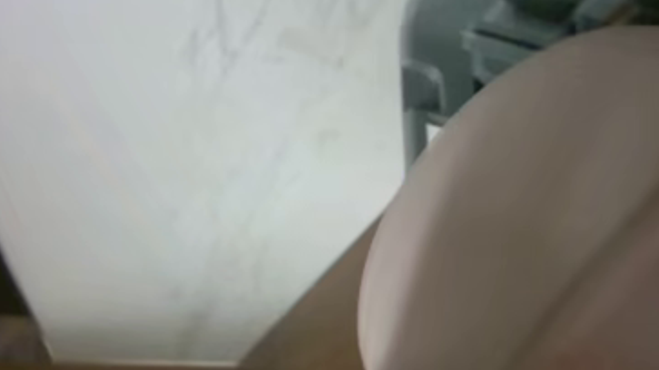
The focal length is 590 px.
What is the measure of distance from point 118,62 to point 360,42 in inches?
6.06

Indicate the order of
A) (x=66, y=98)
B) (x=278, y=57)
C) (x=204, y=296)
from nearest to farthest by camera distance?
(x=278, y=57)
(x=66, y=98)
(x=204, y=296)

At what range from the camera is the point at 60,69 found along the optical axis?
1.322 ft

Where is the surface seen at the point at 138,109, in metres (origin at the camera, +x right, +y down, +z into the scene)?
(-0.133, -0.052, 0.441)

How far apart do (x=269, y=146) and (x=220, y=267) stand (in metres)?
0.300

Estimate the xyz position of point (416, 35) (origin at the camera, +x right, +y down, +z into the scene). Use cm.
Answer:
(4.9, -8.2, 32.8)

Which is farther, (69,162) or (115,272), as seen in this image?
(115,272)

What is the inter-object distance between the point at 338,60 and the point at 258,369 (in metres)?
0.816

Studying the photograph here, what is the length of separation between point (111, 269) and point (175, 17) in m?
0.465

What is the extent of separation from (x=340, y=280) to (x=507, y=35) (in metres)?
0.428

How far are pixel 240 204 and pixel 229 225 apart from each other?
0.054 metres

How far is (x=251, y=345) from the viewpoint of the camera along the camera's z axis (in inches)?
44.96

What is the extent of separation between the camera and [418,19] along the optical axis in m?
0.327

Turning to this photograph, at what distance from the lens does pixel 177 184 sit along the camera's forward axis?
544mm

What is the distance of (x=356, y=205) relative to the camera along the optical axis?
586 millimetres

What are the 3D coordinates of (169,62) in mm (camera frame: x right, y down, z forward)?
(-100, -77, 396)

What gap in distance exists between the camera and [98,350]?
3.769 ft

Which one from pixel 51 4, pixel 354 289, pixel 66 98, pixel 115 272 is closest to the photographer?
pixel 51 4

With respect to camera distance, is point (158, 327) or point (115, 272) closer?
point (115, 272)

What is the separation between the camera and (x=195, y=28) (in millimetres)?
369

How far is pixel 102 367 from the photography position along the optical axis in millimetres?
1232

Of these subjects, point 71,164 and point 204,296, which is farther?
point 204,296

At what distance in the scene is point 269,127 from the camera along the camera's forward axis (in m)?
0.463
